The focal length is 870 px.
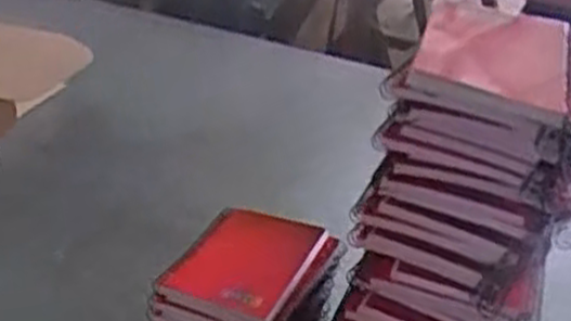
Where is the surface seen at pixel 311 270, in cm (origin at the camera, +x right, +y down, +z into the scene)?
(2.0, 8.5, 67.1)

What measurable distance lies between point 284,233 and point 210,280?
0.079m

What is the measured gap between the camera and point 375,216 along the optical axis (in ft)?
1.796

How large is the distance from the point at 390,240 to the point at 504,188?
2.89 inches

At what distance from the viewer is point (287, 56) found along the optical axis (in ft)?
4.599

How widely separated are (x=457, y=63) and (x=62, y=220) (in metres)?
0.476

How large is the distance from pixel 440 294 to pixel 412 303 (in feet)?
0.059

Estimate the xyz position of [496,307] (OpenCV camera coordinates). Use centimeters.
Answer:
(12.2, 8.6, 52.1)

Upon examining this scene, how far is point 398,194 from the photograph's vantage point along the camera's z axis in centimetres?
53.7

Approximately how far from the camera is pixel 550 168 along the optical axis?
1.686 feet

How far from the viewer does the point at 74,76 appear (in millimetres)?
1111

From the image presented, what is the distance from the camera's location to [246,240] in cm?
69.0

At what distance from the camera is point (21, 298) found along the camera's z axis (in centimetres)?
72.7

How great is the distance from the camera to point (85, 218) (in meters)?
0.941

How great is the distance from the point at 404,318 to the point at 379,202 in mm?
78

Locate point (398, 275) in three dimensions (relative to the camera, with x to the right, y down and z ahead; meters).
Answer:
(0.068, 0.072, 0.545)

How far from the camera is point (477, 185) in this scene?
530 millimetres
